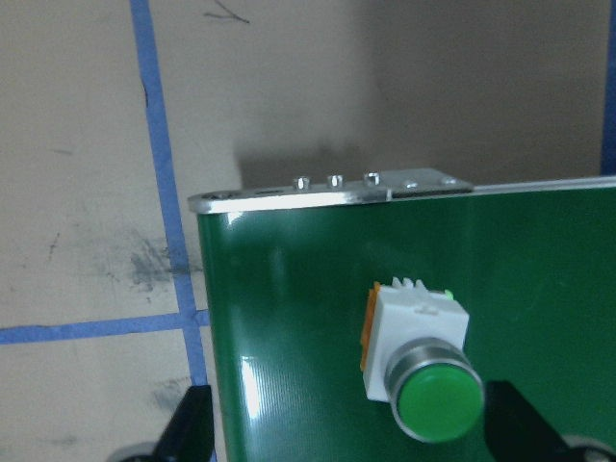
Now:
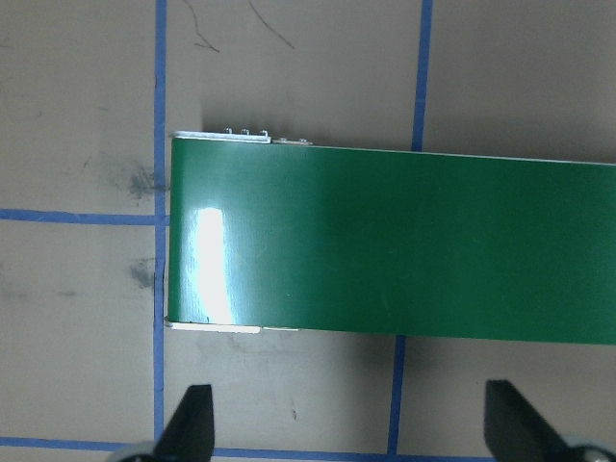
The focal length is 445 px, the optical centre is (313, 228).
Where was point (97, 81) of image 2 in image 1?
[45, 105]
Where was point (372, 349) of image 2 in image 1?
out of view
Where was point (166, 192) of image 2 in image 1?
[194, 277]
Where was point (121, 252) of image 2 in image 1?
[136, 374]
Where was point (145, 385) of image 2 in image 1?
out of view
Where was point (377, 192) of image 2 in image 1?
[600, 266]
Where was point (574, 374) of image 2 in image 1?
out of view
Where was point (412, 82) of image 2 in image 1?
[599, 34]
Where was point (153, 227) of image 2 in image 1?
[180, 331]
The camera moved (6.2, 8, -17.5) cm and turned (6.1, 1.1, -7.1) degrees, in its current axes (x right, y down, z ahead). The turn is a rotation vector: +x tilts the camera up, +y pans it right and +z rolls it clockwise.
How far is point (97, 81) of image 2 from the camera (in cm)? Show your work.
Same point in image 1: (45, 105)
Lens distortion: small
Without the rotation = (45, 105) rotated by (-6.1, -1.1, 7.1) degrees = (55, 122)
Disparity in x = 55 − 97 = -42 px
Pixels from centre = 55 − 313 = -258 px
Depth = (focal length × move right − pixels from centre × move ahead) / disparity = (445 × 6.2 − (-258) × (-17.5)) / (-42) = (2759 − 4515) / (-42) = -1756 / (-42) = 41.8 cm
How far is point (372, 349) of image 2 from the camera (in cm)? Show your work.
Same point in image 1: out of view, so can't triangulate
Depth by eye ≈ 44.8 cm
